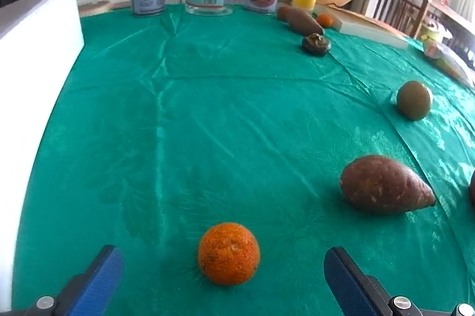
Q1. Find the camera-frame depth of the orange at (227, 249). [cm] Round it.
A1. About 12 cm from the camera.

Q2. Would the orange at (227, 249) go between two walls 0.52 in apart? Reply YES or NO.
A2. NO

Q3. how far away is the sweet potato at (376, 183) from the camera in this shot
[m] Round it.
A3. Roughly 0.14 m.

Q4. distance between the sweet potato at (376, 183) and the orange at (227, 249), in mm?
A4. Roughly 102 mm.

